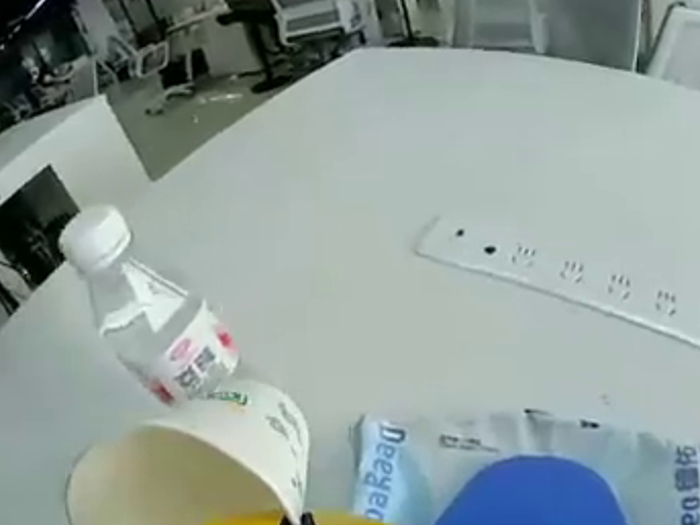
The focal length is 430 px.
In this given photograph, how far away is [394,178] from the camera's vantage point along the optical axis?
475 millimetres

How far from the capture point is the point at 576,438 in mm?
220

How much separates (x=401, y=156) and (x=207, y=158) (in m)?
0.307

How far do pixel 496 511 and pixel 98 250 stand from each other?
23.9 centimetres

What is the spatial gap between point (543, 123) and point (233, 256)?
430 mm

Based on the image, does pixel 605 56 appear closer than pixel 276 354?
No

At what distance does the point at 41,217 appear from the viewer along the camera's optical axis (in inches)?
56.30

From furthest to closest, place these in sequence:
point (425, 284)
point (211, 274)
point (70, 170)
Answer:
1. point (70, 170)
2. point (211, 274)
3. point (425, 284)

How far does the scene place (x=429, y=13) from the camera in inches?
124.17

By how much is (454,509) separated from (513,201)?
0.984 ft

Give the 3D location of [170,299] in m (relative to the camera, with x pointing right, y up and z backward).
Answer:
(-0.085, -0.016, -0.193)

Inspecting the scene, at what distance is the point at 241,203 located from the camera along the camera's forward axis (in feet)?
1.661

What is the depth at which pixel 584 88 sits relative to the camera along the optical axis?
1.971ft

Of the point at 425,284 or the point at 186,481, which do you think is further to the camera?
the point at 425,284

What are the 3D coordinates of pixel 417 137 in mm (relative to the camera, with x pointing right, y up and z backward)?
(89, 160, -539)

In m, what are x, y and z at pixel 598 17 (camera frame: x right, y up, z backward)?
(0.515, 0.504, -0.665)

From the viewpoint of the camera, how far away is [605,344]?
0.271 m

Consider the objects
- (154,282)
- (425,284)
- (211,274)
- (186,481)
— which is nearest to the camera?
(186,481)

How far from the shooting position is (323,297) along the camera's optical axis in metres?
0.360

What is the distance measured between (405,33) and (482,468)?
3.412m

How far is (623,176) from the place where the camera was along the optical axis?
16.11 inches

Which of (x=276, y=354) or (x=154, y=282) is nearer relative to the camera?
(x=154, y=282)

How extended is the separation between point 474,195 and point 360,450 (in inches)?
11.21
